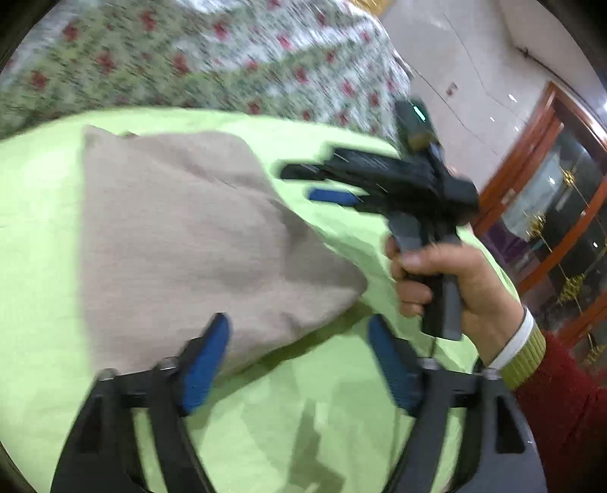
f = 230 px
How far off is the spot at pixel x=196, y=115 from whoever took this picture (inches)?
Approximately 13.6 inches.
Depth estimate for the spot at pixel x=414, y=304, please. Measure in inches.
That's 6.6 inches.
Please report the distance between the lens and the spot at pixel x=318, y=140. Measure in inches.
The depth is 18.9 inches.
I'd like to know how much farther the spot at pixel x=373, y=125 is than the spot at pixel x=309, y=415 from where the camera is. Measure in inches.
Around 19.1 inches deeper.
